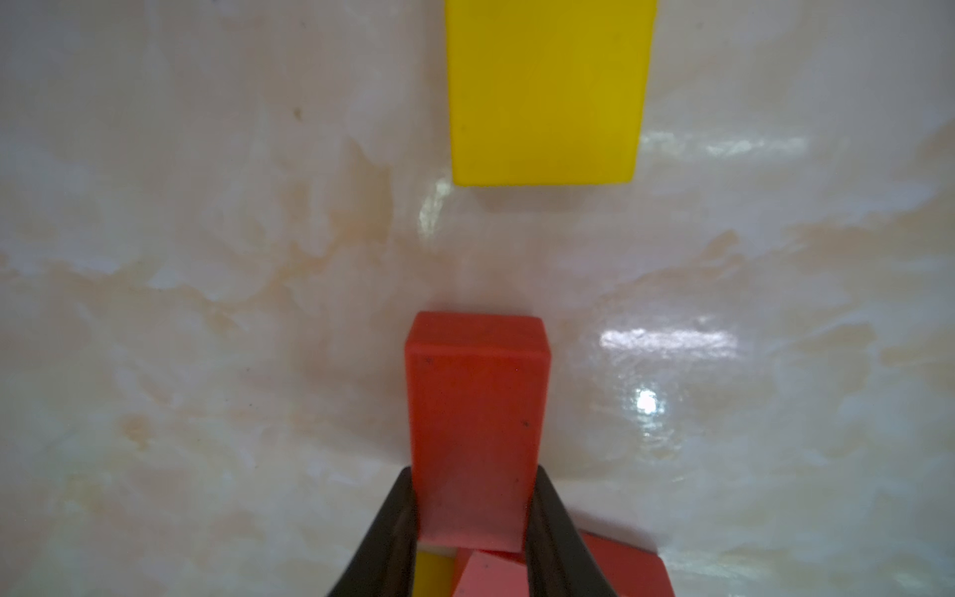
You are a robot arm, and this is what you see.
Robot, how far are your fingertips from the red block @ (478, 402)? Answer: 3.7 centimetres in a straight line.
